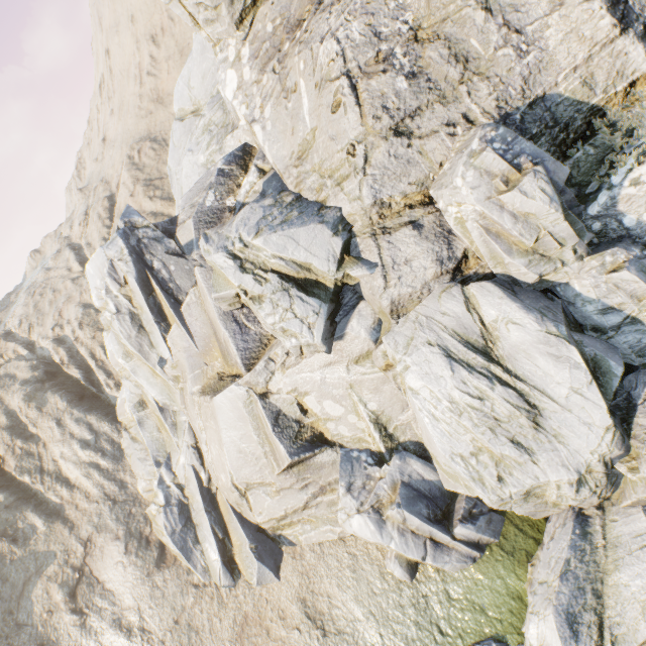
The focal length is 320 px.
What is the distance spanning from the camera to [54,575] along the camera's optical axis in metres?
17.2

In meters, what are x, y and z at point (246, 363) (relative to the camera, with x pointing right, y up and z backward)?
(-3.09, -1.66, -13.11)

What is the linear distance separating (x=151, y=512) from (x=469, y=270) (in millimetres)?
19005

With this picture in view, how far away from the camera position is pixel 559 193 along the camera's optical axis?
8305 millimetres

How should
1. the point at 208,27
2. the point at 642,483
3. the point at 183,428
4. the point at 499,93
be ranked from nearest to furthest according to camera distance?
the point at 642,483 < the point at 499,93 < the point at 208,27 < the point at 183,428

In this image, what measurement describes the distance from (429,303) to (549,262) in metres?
3.18

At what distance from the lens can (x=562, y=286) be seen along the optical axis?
8.73 metres

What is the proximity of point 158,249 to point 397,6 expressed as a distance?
12.1 metres

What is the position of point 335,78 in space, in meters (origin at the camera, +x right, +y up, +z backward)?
(0.39, 7.50, -9.89)

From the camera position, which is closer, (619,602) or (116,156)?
(619,602)

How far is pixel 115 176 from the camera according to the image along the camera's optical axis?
1293 inches

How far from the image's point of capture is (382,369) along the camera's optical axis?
36.3ft

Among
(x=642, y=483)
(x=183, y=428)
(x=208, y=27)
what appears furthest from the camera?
(x=183, y=428)

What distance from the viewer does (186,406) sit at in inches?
593

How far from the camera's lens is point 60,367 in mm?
26000

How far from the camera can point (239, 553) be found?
14172mm

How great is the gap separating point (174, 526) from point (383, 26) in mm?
21436

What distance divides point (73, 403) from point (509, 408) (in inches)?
1014

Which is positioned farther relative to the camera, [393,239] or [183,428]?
[183,428]

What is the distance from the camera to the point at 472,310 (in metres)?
9.31

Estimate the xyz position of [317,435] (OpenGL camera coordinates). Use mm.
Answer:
(-212, -4296, -12328)

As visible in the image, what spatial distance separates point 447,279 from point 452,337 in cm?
177
